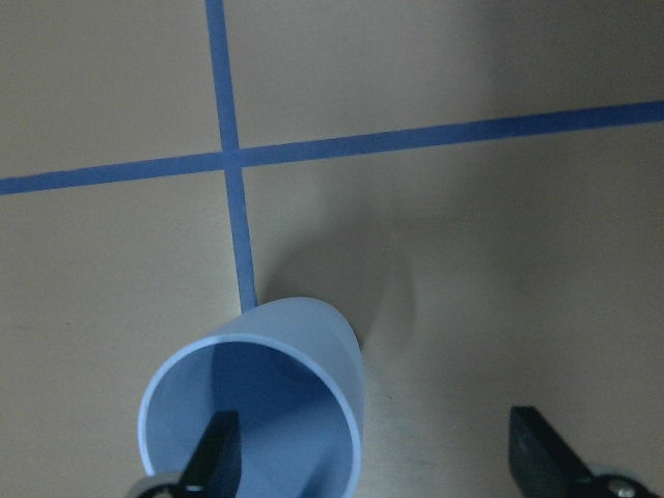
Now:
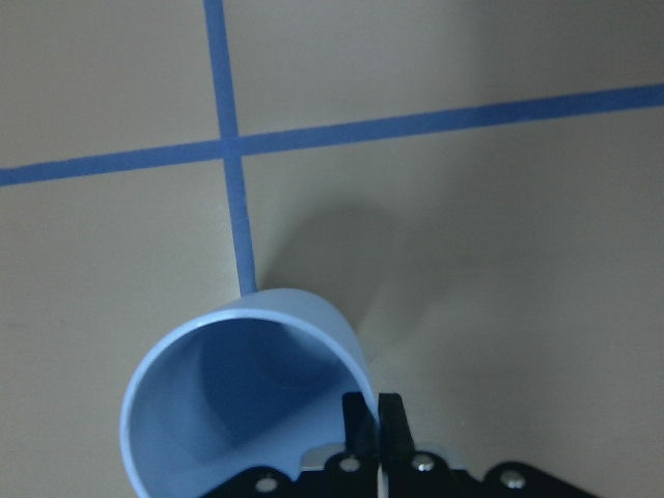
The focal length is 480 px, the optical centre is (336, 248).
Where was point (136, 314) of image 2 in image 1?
[140, 318]
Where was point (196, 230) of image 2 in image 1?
[198, 238]
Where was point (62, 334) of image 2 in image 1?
[69, 336]
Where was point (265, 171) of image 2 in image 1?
[264, 182]
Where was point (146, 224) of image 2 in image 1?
[150, 232]
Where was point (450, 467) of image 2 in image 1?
on the gripper
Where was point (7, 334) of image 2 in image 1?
[16, 336]
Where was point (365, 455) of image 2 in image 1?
moved
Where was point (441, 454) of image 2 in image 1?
on the gripper
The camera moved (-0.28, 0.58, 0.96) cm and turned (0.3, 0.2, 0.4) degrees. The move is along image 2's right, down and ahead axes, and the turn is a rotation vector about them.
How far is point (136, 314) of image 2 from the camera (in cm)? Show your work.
In image 1: (140, 318)
Lens distortion: small
With the camera's turn undone = (140, 318) rotated by (-0.3, -0.2, -0.4) degrees = (138, 322)
Parallax in y = 322 - 314 = 8 px, too small to triangulate
Estimated depth: about 27.5 cm
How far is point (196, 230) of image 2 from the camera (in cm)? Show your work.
In image 1: (198, 238)
Lens distortion: small
With the camera's turn undone = (198, 238) rotated by (-0.3, -0.2, -0.4) degrees = (196, 241)
Parallax in y = 241 - 230 = 11 px
Pixels from centre = 241 - 248 = -7 px
Depth = (focal length * move down - pixels from centre * move ahead) / parallax = (480 * 0.58 - (-7) * 0.96) / 11 = (278.4 - (-6.72)) / 11 = 285.12 / 11 = 25.9 cm
